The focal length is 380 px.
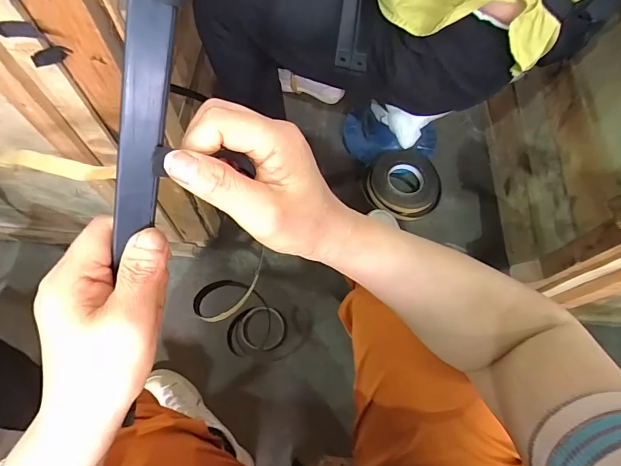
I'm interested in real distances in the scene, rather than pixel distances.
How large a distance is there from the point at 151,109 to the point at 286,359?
620mm

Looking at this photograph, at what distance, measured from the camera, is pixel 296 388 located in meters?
0.707

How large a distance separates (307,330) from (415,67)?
0.496 metres

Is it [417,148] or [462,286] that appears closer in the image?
[462,286]

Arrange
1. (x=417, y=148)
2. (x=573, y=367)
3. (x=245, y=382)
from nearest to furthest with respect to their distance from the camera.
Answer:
(x=573, y=367), (x=245, y=382), (x=417, y=148)

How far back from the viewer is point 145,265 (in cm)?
19.6

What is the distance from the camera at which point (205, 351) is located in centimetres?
69.6

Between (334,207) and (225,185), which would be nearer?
(225,185)

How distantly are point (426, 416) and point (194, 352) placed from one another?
0.486 m

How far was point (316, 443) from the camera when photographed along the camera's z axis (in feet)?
2.203

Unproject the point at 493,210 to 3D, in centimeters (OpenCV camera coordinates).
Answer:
(41.9, -5.2, 86.7)

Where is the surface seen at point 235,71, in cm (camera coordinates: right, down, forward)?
(-11.2, -24.4, 57.0)

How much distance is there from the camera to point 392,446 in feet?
1.215

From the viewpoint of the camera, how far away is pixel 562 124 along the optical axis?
668 mm

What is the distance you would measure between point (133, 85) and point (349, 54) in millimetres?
362

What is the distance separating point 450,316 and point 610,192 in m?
0.442

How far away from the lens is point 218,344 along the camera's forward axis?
2.291ft

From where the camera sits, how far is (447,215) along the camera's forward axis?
830 millimetres

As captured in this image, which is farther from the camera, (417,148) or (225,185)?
(417,148)

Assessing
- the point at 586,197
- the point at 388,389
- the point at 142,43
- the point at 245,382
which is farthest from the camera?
the point at 245,382

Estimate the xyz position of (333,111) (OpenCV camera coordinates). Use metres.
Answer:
(0.059, -0.308, 0.961)

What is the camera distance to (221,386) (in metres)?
0.682
